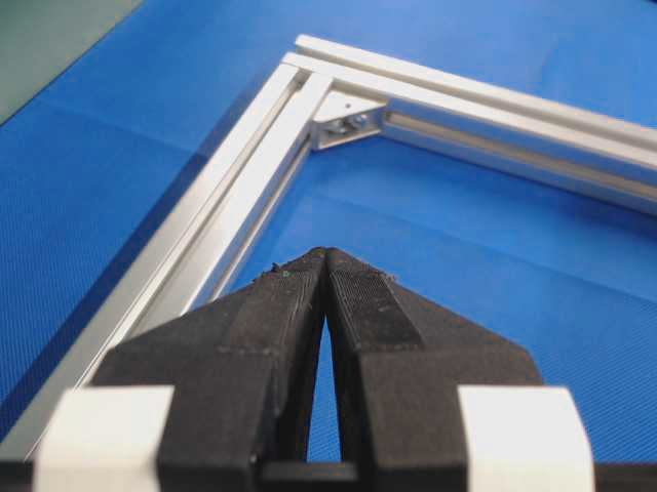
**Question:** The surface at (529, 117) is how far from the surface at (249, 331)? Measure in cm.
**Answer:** Just about 27.6 cm.

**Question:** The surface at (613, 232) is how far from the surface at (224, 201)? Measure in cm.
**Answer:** Just about 18.4 cm.

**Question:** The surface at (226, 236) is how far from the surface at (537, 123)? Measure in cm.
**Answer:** Just about 16.4 cm.

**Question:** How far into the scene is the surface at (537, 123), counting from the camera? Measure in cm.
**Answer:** Its depth is about 31.7 cm.

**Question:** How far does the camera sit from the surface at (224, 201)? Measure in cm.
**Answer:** 28.2 cm.

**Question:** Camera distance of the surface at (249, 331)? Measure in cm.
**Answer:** Estimated at 8.7 cm.

